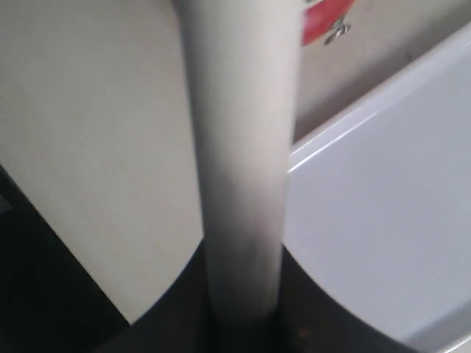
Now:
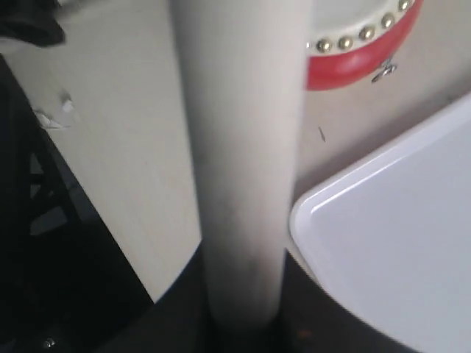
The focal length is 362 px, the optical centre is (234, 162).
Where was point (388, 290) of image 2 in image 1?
[350, 263]
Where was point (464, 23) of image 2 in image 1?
out of view
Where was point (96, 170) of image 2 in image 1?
[27, 162]
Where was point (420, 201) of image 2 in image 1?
[380, 170]
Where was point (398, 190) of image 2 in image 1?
[357, 160]
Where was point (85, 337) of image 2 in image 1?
[39, 340]
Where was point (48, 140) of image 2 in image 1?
out of view
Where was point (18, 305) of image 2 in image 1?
out of view
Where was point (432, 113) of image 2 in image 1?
[390, 75]
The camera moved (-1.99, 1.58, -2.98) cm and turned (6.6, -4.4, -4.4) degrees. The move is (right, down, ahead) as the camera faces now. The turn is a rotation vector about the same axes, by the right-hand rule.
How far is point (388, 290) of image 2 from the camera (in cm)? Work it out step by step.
Match in image 1: (350, 263)
Lens distortion: small
Corrected for the turn = (350, 263) rotated by (-6.6, 4.4, 4.4) degrees = (377, 324)
Parallax in y = 324 - 290 = 34 px
Pixels from centre = 324 - 162 = 162 px
Depth = (focal length × move down - pixels from centre × move ahead) / parallax = (362 × 1.58 - 162 × (-2.98)) / 34 = (571.96 - (-482.76)) / 34 = 1054.72 / 34 = 31.0 cm
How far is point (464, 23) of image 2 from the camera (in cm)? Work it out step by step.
Match in image 1: out of view, so can't triangulate
Depth by eye ≈ 30.3 cm
